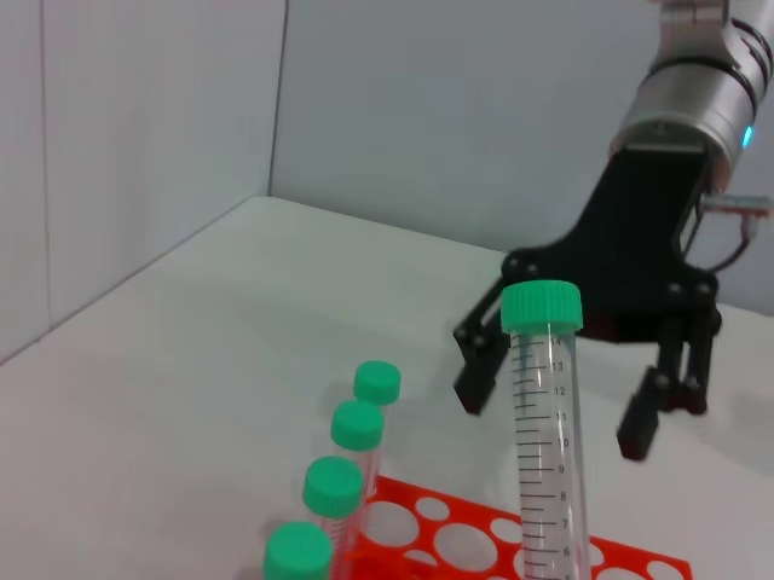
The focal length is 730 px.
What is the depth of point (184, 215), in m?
0.681
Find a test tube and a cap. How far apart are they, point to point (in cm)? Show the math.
Test tube: pixel (299, 550), depth: about 23.0 cm
Cap: pixel (334, 477), depth: about 26.3 cm
Offset in the image plane: about 1.7 cm
Depth offset = 26.3 - 23.0 = 3.3 cm
Straight-line distance = sqrt(offset in the image plane^2 + depth offset^2) = sqrt(1.7^2 + 3.3^2) = 3.7 cm
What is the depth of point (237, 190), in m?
0.785
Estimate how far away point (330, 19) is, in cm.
77.1
